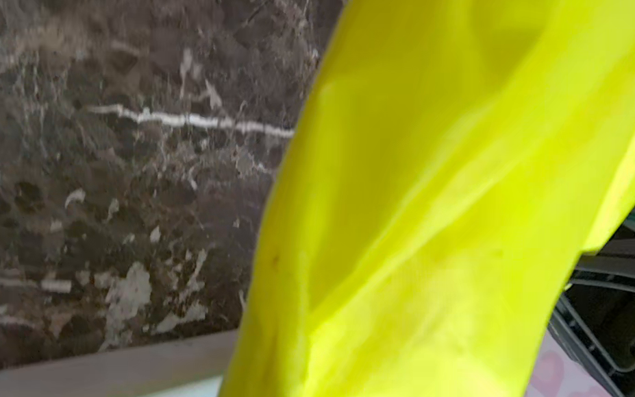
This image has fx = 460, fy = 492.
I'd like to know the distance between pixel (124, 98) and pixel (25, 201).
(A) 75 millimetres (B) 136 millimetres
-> A
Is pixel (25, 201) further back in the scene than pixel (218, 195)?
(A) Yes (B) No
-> B
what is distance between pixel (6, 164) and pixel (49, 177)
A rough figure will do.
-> 22 millimetres
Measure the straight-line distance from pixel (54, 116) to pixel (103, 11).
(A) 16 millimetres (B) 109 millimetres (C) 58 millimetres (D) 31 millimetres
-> C
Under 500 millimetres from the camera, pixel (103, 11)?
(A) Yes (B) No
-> A
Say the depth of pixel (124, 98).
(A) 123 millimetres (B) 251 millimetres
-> B
